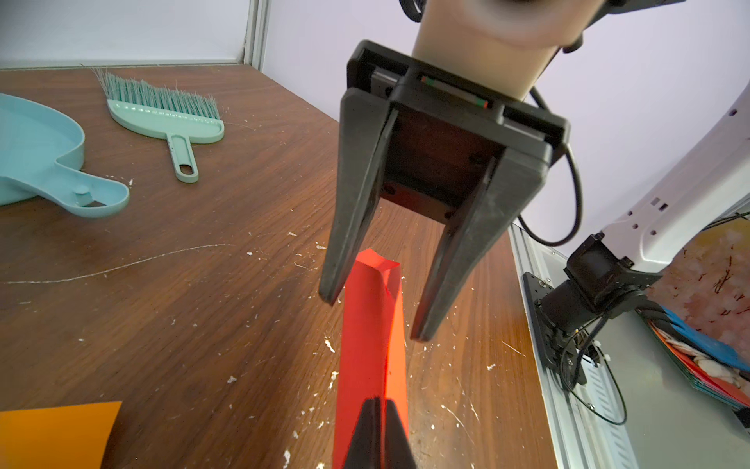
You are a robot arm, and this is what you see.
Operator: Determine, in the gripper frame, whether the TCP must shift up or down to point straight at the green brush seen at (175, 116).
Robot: up
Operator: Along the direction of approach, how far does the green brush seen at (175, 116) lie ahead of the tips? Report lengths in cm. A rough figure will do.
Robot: 31 cm
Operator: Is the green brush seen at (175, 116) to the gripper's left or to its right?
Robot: left
